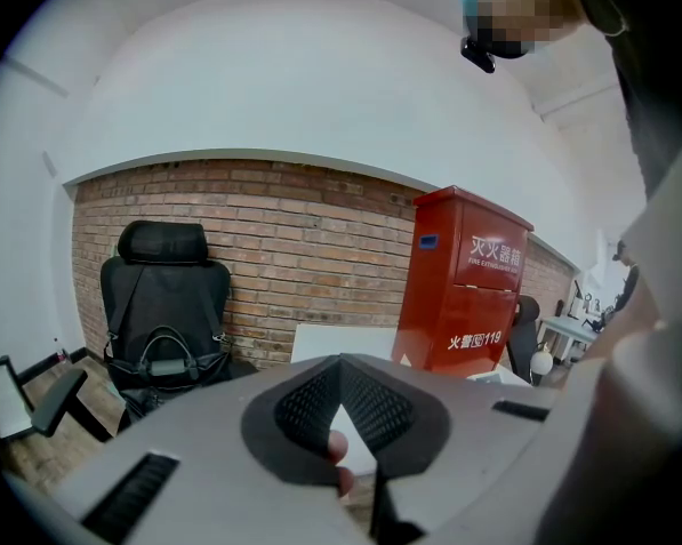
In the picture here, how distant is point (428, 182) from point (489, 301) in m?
0.512

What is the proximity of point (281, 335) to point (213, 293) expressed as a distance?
35.6 cm

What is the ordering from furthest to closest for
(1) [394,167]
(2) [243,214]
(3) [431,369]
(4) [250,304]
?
(4) [250,304]
(2) [243,214]
(1) [394,167]
(3) [431,369]

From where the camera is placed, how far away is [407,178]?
0.630 m

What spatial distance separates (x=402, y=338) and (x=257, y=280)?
617mm

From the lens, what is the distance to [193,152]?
0.473 metres

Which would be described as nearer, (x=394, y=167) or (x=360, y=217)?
(x=394, y=167)

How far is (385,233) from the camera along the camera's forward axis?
30.56 inches

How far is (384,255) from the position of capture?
2.592ft

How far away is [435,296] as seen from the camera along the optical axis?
0.385 metres

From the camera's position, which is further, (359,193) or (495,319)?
(359,193)

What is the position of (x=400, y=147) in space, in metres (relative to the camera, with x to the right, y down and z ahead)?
(0.237, -0.492, 0.575)

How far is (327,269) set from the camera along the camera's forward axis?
75.4cm

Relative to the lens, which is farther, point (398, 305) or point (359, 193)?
point (398, 305)

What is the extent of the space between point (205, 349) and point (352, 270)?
2.255 feet

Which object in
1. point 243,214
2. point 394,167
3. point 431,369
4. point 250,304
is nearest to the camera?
point 431,369

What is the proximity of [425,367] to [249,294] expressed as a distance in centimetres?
71.5

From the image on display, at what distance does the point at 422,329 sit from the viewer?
1.378 feet

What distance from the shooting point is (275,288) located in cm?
72.7

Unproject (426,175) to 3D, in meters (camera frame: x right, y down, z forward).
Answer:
(0.354, -0.399, 0.614)

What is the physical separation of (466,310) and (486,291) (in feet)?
0.258

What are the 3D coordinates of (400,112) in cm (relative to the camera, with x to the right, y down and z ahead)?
(25.0, -66.6, 54.3)

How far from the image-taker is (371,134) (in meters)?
0.548
